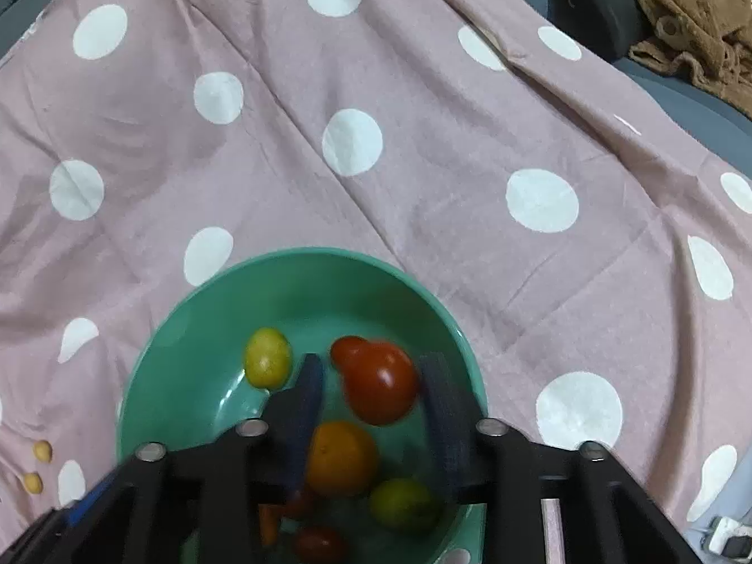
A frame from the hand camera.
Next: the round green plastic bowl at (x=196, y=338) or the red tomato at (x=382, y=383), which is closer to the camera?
the red tomato

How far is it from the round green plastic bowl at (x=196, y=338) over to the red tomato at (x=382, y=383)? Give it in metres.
approx. 0.154 m

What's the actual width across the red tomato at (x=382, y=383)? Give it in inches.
approx. 1.1 in

